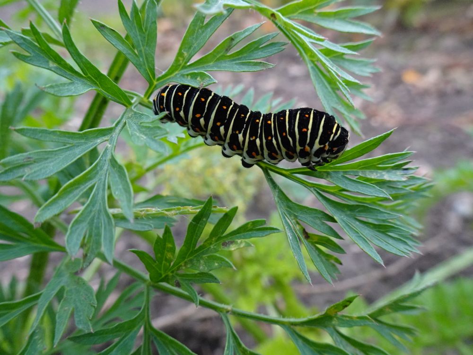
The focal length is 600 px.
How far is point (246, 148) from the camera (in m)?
0.123
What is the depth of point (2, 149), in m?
0.131
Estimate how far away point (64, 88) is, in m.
0.108
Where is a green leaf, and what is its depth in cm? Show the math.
Position in the image: (63, 67)
Edges: (5, 29), (130, 101)
Apparent size = sqrt((130 - 5)**2 + (101 - 29)**2) = 144 px
Physical size ~ 2.6 cm
Distance from the camera = focal length * physical size / apparent size = 600 * 2.6 / 144 = 10.8 cm
